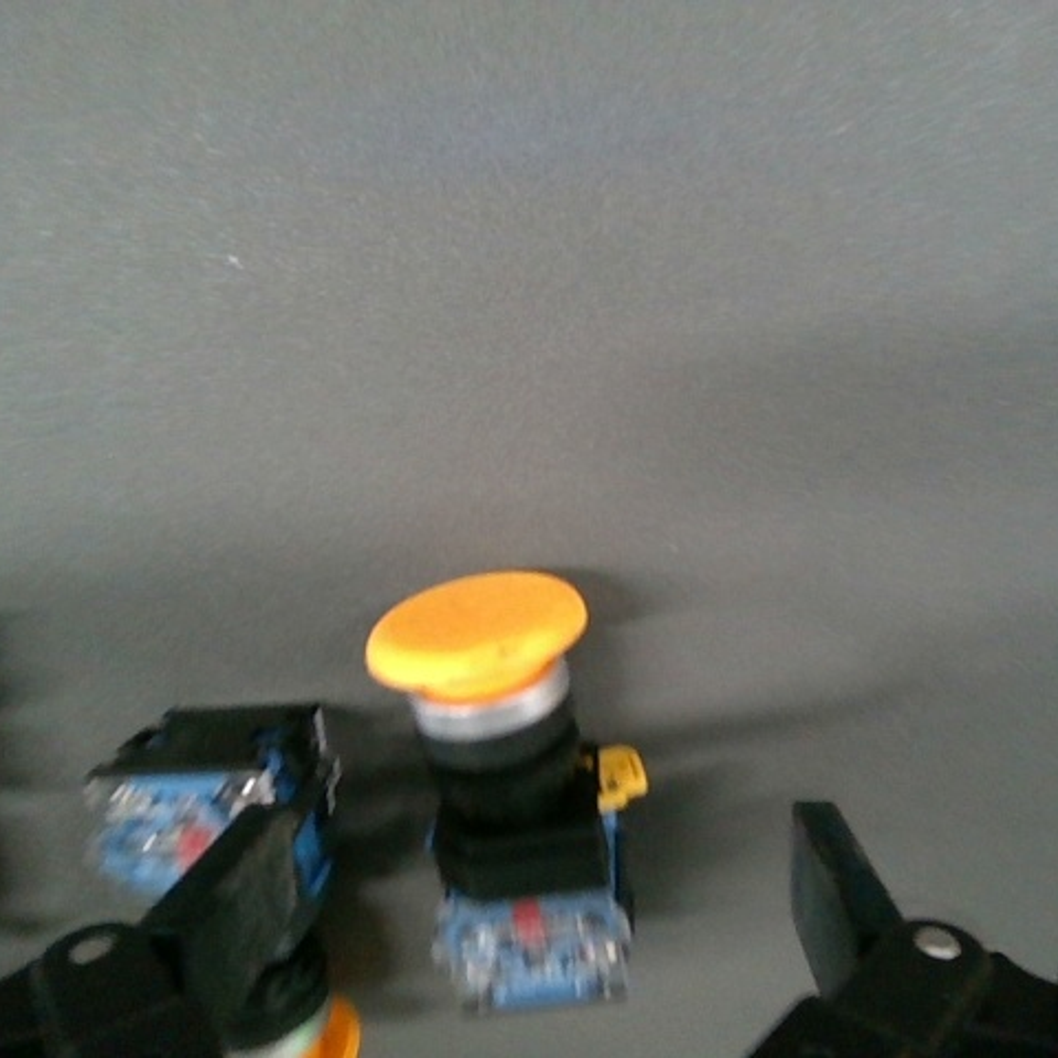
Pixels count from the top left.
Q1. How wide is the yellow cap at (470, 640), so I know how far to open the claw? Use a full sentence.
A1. The width of the yellow cap at (470, 640) is 39 millimeters.

